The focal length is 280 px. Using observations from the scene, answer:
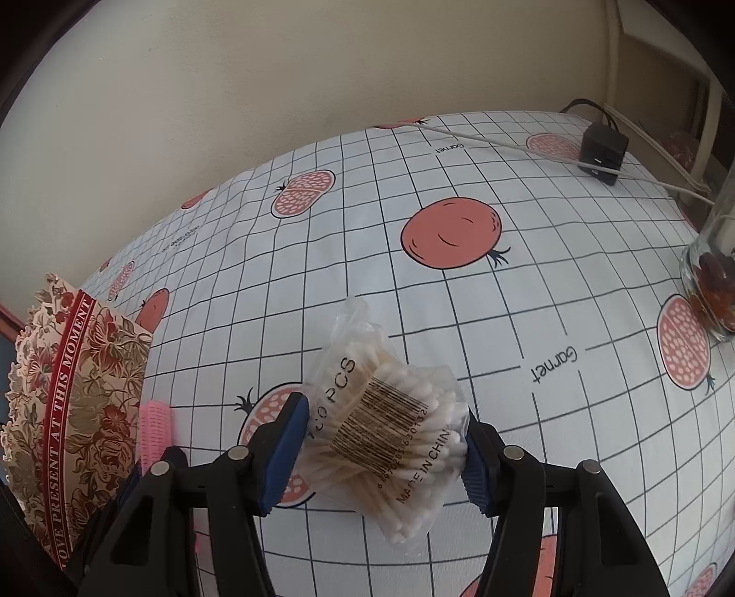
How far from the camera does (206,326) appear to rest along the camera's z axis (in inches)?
7.44

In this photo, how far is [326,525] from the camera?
110mm

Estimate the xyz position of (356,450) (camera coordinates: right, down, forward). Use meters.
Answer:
(-0.006, 0.045, 0.093)

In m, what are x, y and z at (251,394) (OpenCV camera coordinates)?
(-0.071, 0.041, 0.153)

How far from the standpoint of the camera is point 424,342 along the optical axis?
0.467 feet

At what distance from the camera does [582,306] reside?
0.417 ft

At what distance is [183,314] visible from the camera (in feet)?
0.669

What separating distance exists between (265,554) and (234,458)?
0.304 ft

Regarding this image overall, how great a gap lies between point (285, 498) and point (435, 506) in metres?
0.082

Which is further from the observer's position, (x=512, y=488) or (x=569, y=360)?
(x=569, y=360)

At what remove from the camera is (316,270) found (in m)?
0.183

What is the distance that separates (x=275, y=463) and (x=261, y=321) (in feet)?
0.392

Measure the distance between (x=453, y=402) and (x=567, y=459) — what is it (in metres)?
0.073

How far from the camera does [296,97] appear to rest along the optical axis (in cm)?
27.2

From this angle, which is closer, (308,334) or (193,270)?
(308,334)

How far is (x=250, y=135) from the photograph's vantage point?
0.308m

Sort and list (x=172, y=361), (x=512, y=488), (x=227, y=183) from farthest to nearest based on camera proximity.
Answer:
1. (x=227, y=183)
2. (x=172, y=361)
3. (x=512, y=488)
